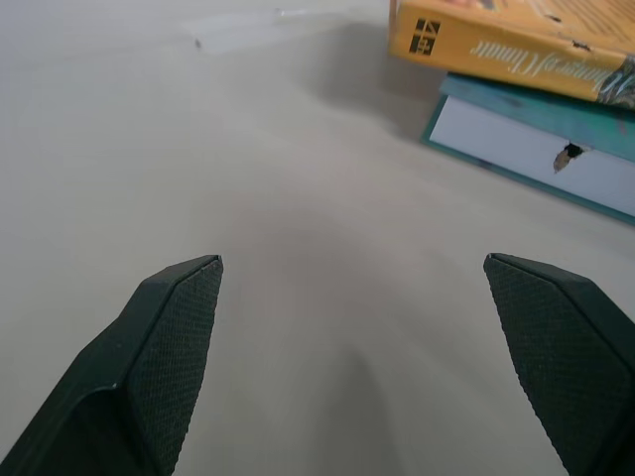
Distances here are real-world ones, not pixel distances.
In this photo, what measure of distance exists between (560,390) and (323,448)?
0.061 meters

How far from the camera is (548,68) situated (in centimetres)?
20.5

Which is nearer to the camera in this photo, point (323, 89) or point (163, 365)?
point (163, 365)

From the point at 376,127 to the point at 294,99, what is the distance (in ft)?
0.165

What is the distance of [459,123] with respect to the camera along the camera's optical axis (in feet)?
0.695

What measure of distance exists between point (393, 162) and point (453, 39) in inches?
2.88

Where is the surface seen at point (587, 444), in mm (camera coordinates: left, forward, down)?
(-44, 64, 34)

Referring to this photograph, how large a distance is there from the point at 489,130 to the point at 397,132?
49 mm

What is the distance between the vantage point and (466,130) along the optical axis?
21.3 centimetres

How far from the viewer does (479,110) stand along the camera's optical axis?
20.4 centimetres

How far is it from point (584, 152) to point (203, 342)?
0.666 ft

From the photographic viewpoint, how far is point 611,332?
0.061 meters

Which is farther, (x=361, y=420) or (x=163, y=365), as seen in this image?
(x=361, y=420)

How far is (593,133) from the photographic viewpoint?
19.6cm

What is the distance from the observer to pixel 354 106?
0.762ft

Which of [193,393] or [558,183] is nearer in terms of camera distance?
[193,393]

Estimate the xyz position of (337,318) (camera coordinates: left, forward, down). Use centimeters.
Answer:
(-0.7, 13.2, 2.7)

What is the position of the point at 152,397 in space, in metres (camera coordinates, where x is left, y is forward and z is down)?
(0.026, 0.062, 0.025)

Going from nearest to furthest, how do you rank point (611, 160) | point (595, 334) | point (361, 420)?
point (595, 334) < point (361, 420) < point (611, 160)

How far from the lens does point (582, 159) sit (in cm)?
19.7

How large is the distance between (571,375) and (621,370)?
10 mm

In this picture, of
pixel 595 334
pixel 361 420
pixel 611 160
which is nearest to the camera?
pixel 595 334

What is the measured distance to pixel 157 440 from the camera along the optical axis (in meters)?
0.063
